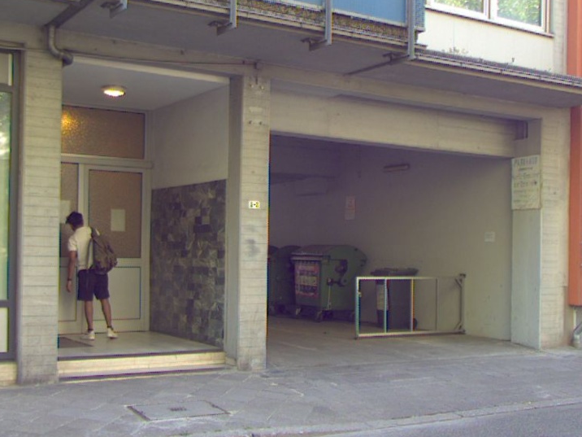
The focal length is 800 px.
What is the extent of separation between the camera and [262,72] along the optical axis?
9701mm

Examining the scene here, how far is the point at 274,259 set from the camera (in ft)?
54.3

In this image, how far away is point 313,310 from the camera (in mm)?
15371

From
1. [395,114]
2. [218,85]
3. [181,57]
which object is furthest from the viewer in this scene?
[395,114]

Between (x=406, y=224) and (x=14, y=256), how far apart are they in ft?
27.9

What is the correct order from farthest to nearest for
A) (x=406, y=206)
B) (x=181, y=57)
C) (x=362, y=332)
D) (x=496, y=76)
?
(x=406, y=206) → (x=362, y=332) → (x=496, y=76) → (x=181, y=57)

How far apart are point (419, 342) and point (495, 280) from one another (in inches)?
88.1

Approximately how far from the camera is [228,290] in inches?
373

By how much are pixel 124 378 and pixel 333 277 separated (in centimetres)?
747

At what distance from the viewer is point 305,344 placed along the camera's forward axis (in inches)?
430

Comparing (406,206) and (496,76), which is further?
(406,206)

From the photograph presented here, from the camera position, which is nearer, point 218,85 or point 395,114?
point 218,85

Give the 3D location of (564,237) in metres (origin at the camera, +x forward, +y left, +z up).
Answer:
(12.70, -4.20, -0.29)

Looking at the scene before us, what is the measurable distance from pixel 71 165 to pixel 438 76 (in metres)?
5.07

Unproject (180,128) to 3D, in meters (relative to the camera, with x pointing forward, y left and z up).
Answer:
(10.68, 1.50, 1.15)

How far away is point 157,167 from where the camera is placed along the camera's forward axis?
1129 centimetres

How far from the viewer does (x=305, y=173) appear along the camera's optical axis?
17.1 metres

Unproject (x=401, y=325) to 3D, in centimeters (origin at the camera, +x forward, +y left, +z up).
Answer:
(1317, -178, -167)

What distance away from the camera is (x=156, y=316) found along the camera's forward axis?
11.5 m

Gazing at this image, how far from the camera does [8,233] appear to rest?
26.5 feet

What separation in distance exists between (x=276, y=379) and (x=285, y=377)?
0.70ft

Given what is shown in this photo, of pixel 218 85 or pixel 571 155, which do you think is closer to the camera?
pixel 218 85

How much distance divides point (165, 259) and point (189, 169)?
4.31 feet
